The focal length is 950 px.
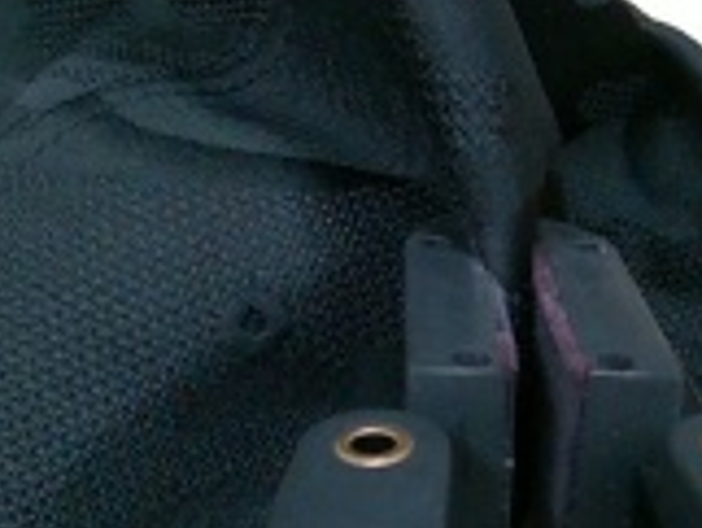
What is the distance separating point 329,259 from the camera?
0.377ft

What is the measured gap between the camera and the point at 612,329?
83 millimetres

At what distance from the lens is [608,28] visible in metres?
0.137

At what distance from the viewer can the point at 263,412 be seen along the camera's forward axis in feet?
0.361

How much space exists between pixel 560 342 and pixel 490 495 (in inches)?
0.58

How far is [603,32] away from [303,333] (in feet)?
0.214

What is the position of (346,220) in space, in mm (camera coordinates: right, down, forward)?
(0, -5, 118)

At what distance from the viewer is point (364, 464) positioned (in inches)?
2.79

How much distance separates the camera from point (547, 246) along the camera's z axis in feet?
0.337

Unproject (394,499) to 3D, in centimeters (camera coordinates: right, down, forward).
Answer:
(0.3, 1.7, 6.7)

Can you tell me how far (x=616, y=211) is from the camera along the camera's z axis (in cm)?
14.0

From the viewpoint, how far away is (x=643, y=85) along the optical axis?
0.473ft

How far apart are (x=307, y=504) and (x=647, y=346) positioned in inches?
1.29

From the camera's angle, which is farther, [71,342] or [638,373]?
[71,342]

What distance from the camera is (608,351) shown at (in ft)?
0.261

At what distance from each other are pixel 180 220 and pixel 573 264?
1.90 inches

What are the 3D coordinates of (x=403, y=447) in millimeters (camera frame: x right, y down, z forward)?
(4, 14, 73)
